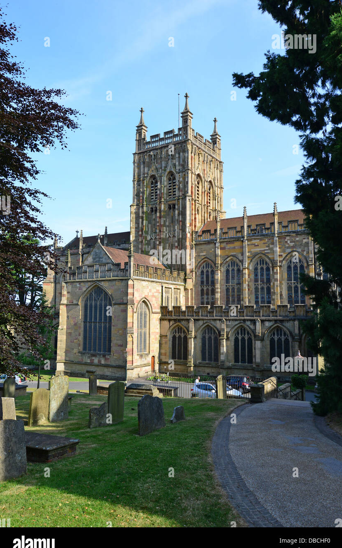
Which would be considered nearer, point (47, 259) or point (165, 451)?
point (165, 451)

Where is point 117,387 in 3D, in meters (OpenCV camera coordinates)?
(-1.91, 4.05, 12.66)

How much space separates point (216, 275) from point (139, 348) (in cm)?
1208

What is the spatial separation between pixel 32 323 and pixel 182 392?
16.6 meters

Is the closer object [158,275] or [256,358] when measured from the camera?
[256,358]

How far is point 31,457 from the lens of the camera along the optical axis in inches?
331

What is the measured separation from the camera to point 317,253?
12.0 metres

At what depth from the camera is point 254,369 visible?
91.9 ft

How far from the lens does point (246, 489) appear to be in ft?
22.0

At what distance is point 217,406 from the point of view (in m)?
15.0

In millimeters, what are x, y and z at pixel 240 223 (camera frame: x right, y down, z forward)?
(7690, -5626, 39533)

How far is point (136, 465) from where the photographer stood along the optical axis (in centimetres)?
782

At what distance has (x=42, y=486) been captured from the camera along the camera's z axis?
680cm

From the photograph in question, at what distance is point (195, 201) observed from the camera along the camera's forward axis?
4222cm

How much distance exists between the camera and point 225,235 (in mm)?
38524

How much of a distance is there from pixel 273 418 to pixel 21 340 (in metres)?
9.13

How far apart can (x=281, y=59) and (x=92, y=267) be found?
23459 millimetres

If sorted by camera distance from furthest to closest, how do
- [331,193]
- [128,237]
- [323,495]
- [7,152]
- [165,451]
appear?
1. [128,237]
2. [331,193]
3. [7,152]
4. [165,451]
5. [323,495]

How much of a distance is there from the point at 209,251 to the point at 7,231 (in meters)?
30.2

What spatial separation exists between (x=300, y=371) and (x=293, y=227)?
48.5 feet

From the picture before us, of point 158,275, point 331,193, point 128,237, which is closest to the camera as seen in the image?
point 331,193

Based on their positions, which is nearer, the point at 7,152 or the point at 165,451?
the point at 165,451

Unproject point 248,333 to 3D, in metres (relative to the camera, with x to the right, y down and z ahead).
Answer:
(6.33, 4.87, 28.98)
